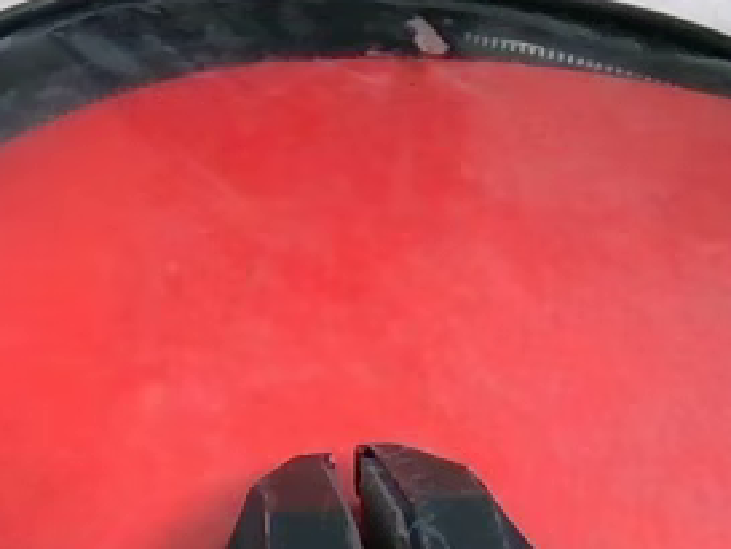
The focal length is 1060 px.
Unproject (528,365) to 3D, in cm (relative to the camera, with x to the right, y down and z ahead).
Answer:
(1.9, 1.1, 12.6)

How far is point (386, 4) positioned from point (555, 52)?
27 mm

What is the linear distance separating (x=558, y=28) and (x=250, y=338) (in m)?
0.08

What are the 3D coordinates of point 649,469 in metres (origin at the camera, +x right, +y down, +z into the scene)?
(0.031, 0.022, 0.118)

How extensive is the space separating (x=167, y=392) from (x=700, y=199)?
0.08 metres

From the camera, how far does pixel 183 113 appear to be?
146mm

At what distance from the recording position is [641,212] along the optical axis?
14.6 cm

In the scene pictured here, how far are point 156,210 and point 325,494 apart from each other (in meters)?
0.06

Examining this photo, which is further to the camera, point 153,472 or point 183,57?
point 183,57

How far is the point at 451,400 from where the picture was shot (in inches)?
4.75

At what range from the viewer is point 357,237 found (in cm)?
13.6

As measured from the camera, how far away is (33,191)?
0.13 m

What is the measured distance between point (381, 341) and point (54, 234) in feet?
0.14

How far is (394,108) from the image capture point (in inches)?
6.03

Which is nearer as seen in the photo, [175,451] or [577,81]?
[175,451]

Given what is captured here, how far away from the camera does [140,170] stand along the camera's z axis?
0.451 ft

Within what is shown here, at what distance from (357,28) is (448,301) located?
0.05m

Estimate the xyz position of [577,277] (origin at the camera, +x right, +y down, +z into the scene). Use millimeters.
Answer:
(26, 1, 137)

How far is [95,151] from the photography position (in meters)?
0.14

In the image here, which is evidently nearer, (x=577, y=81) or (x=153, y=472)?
(x=153, y=472)

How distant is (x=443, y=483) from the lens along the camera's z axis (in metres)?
0.09
